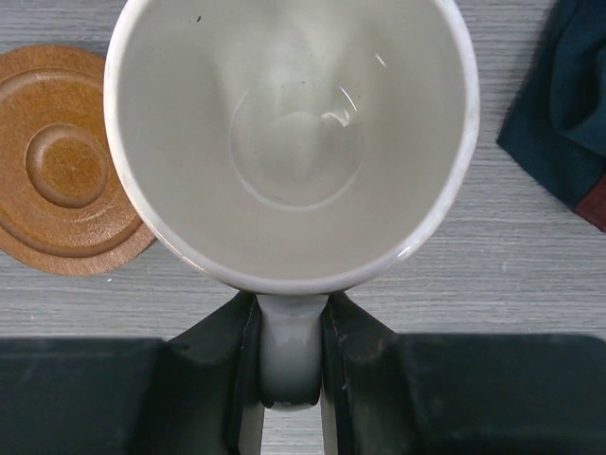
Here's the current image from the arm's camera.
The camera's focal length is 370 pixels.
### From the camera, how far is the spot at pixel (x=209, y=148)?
12.4 cm

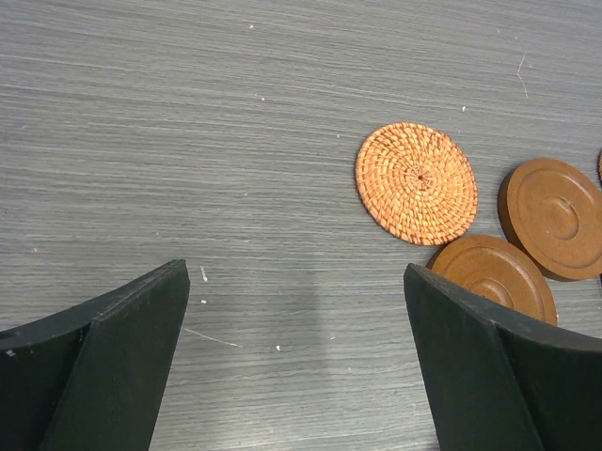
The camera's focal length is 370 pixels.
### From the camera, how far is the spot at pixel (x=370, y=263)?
26.7 cm

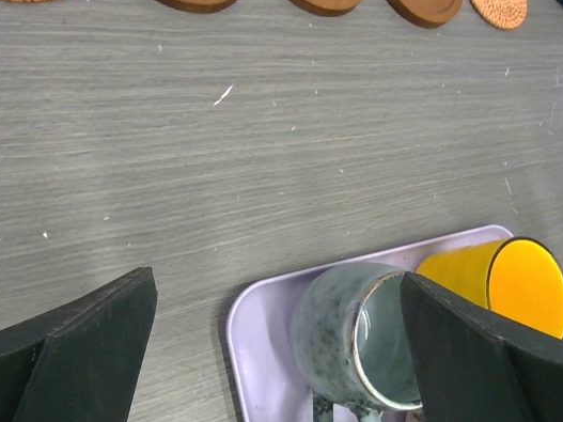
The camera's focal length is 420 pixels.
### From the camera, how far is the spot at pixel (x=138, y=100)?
29.6 cm

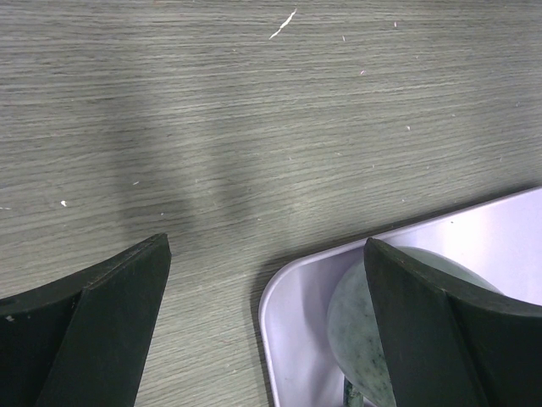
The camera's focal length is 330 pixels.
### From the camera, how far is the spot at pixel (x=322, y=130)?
21.6 cm

